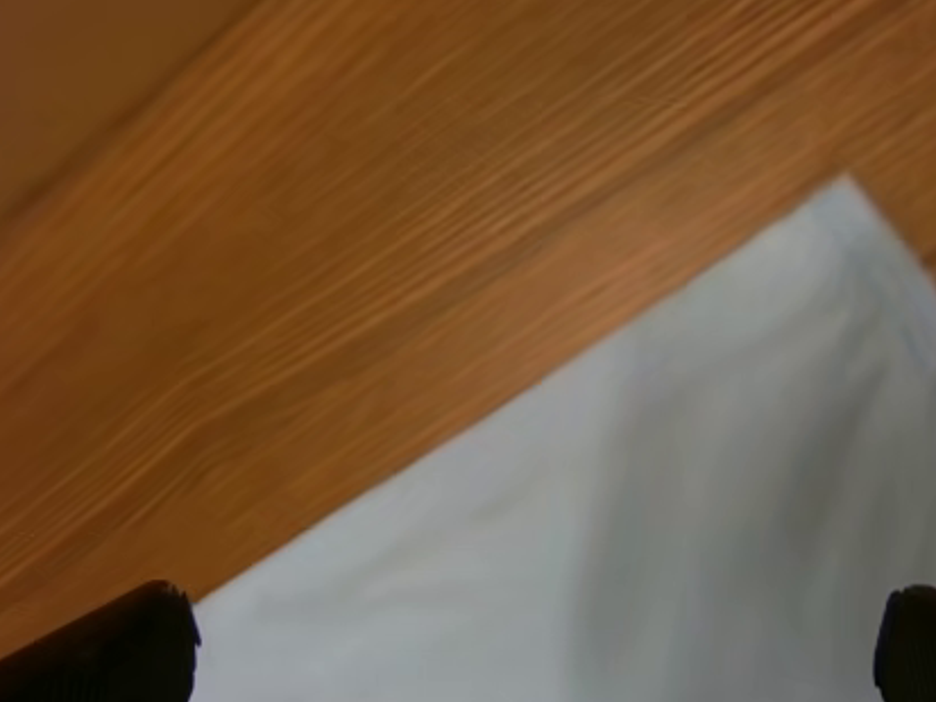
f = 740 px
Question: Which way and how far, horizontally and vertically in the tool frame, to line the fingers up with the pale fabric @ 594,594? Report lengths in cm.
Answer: 2 cm to the right, then 13 cm down

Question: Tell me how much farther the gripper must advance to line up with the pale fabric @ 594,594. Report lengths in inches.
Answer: 6 in

